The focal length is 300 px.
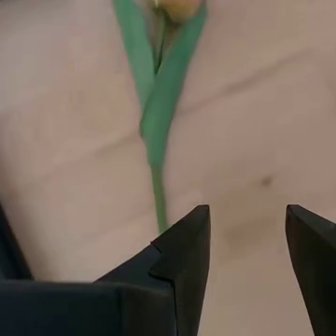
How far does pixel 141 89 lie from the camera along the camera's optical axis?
0.186 m

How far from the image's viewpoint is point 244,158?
177 millimetres

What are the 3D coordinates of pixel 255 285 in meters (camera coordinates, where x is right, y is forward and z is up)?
(0.051, 0.171, -0.069)

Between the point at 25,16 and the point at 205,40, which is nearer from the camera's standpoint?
the point at 205,40

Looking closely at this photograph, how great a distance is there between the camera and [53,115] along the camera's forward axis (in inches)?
7.92

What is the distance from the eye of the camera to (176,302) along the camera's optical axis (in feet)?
0.202

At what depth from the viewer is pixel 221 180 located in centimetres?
17.9

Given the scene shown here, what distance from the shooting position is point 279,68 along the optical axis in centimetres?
17.6

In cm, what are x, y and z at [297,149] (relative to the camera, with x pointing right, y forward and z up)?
(7.7, 17.1, 1.1)

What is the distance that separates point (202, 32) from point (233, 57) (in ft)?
0.084

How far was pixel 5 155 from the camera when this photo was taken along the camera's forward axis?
20.6 cm

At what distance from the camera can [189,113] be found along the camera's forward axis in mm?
185

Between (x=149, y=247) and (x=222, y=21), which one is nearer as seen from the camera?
(x=149, y=247)

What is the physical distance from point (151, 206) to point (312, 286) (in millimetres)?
120

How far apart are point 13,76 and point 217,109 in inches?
5.12

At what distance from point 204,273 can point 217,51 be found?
0.142 meters

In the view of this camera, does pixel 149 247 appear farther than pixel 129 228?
No
